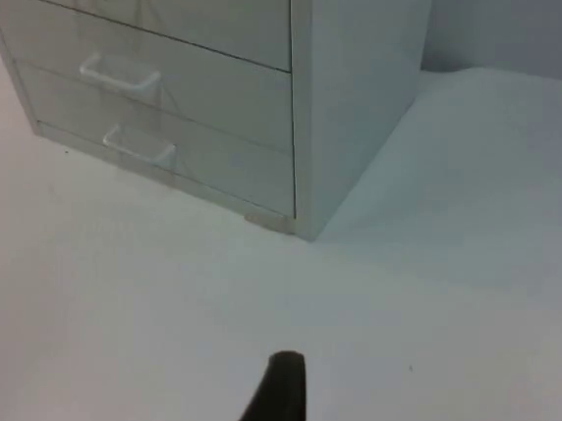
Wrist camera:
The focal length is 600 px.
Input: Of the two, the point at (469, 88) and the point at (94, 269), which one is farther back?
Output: The point at (469, 88).
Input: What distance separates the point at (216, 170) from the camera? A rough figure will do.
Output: 53 cm.
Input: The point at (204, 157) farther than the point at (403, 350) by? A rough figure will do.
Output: 9 cm.
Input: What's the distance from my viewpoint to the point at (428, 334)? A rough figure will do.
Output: 45 cm.
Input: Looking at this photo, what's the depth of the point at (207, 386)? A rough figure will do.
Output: 43 cm.
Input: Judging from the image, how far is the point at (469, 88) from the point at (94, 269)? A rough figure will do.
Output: 46 cm.
